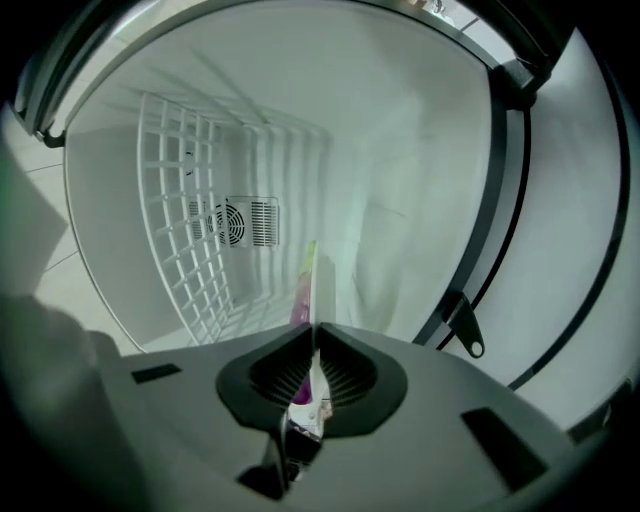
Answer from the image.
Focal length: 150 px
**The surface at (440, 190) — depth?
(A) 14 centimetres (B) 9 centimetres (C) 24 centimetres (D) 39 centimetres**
(B)

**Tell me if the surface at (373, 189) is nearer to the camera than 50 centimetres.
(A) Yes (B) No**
(A)

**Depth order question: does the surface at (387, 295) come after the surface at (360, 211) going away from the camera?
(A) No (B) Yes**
(A)

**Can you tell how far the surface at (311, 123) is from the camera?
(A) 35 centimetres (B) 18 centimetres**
(B)

